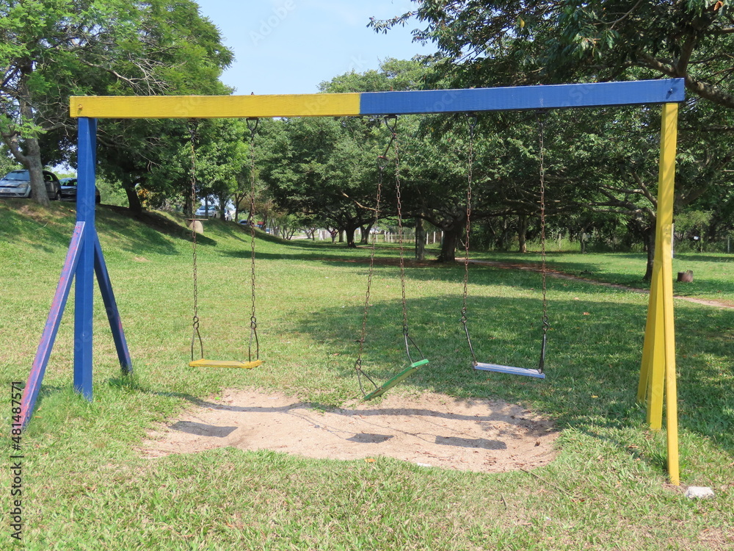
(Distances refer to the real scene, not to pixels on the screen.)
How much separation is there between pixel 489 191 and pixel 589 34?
12.8 m

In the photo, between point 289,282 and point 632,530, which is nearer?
point 632,530

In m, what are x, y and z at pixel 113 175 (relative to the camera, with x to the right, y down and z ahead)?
(-10.99, -4.34, 24.41)

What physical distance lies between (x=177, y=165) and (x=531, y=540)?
21037 millimetres

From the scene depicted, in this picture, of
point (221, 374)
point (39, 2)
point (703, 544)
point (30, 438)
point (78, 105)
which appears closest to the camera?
point (703, 544)

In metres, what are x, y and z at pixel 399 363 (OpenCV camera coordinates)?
(0.38, 1.02, 6.54)

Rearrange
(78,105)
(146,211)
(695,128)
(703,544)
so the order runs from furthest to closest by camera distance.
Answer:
(146,211), (695,128), (78,105), (703,544)

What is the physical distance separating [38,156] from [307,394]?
1628cm

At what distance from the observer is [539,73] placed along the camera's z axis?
7.26 metres

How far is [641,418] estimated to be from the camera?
14.5ft

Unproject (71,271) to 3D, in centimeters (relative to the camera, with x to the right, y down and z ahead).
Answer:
(-228, -3, 434)

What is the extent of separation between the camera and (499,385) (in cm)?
574

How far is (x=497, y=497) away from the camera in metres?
3.37

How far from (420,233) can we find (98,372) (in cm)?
2139

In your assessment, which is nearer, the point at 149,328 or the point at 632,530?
the point at 632,530

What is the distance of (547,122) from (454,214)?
1220cm

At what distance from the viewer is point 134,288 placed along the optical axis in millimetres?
12289

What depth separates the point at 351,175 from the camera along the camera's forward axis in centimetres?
2467

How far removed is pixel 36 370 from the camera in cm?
396

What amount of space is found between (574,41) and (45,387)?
5.82 metres

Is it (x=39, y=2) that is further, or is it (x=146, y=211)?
(x=146, y=211)

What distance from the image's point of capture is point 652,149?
44.4 feet

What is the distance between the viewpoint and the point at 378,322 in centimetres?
909
